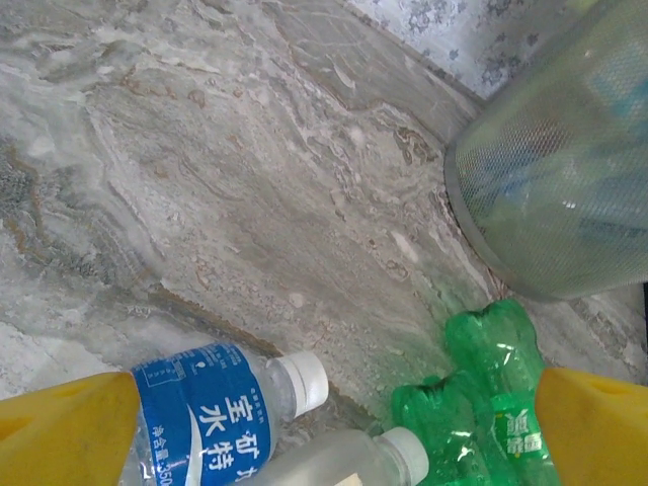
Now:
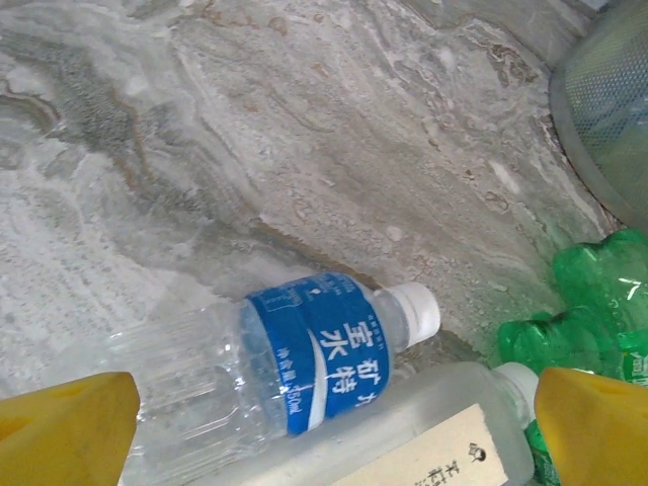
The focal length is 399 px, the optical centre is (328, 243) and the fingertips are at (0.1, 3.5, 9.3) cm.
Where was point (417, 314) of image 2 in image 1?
[305, 384]
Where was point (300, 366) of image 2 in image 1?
[174, 444]
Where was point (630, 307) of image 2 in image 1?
[506, 370]
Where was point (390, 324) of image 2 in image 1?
[278, 394]
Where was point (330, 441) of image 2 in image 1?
out of view
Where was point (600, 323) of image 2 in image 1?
[476, 388]
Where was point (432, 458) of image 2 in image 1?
out of view
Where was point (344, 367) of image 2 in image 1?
[222, 442]
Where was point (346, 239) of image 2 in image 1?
[248, 305]
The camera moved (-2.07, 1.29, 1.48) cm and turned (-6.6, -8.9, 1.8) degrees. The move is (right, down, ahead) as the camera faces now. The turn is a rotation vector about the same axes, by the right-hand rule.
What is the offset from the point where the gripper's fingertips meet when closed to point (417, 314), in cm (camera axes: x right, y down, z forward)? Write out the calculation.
Same point in image 1: (305, 384)
Lens distortion: small
Without the rotation = (305, 384) rotated by (6.6, 8.9, -1.8) degrees = (371, 334)
Shift in x = 371 - 417 = -46 px
Pixels from centre = 371 - 328 = 43 px
Depth = (focal length · move right - pixels from centre · move ahead) / shift = (399 · (-2.07) - 43 · 1.48) / (-46) = (-825.93 - 63.64) / (-46) = -889.57 / (-46) = 19.3 cm
Right of the camera = (x - centre x) · depth / focal length = (417 - 328) · 19.3 / 399 = 4.3 cm
Down from the camera = (y - centre y) · depth / focal length = (314 - 243) · 19.3 / 399 = 3.4 cm
Offset = (right, down, depth) - fingertips = (4.3, 3.4, 19.3) - (0.1, 3.5, 9.3) = (4.2, -0.1, 10.0) cm
Between the fingers? no
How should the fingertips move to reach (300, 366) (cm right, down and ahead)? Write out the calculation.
Same point in image 1: (174, 444)
Lens distortion: small
Without the rotation = (174, 444) rotated by (6.6, 8.9, -1.8) degrees = (252, 385)
Shift in x = 252 - 300 = -48 px
Pixels from centre = 252 - 328 = -76 px
Depth = (focal length · move right - pixels from centre · move ahead) / shift = (399 · (-2.07) - (-76) · 1.48) / (-48) = (-825.93 - (-112.48)) / (-48) = -713.45 / (-48) = 14.9 cm
Right of the camera = (x - centre x) · depth / focal length = (300 - 328) · 14.9 / 399 = -1.0 cm
Down from the camera = (y - centre y) · depth / focal length = (366 - 243) · 14.9 / 399 = 4.6 cm
Offset = (right, down, depth) - fingertips = (-1.0, 4.6, 14.9) - (0.1, 3.5, 9.3) = (-1.1, 1.1, 5.6) cm
Between the fingers? no
